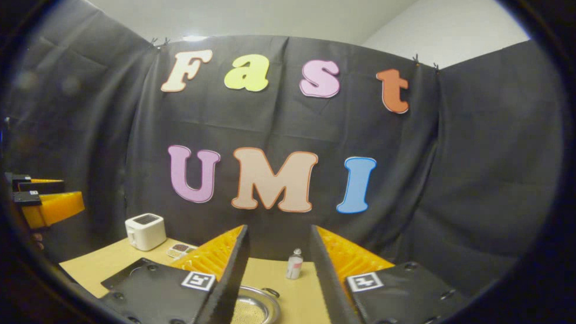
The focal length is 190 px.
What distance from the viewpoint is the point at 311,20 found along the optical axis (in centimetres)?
200.0

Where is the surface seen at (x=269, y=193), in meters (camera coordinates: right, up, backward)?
(-0.085, -0.165, -0.845)

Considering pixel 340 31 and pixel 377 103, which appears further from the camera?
pixel 340 31

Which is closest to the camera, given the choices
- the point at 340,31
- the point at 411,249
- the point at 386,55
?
the point at 411,249

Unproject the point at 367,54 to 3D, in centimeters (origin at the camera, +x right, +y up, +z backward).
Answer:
(49.0, 73.0, -89.5)

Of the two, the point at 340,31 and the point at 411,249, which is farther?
the point at 340,31

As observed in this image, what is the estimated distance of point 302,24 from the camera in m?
2.085

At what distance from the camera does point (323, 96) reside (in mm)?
864

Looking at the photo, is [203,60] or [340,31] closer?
[203,60]

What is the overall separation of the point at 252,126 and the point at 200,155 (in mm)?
299

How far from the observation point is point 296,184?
84.7 centimetres

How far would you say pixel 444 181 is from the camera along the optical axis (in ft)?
2.387

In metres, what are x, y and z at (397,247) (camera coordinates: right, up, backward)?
(0.639, -0.582, -0.863)

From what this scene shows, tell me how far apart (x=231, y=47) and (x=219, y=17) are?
1.888m

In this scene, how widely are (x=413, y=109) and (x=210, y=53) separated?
3.973 ft

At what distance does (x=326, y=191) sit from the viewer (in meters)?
0.856

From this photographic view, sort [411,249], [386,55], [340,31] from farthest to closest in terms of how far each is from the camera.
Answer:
1. [340,31]
2. [386,55]
3. [411,249]

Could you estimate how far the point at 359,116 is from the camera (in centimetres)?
85.8

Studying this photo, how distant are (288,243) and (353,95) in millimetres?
907

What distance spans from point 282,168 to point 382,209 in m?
0.560

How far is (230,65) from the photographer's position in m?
0.839

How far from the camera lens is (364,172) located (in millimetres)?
855

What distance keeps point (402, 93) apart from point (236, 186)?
1.067 meters
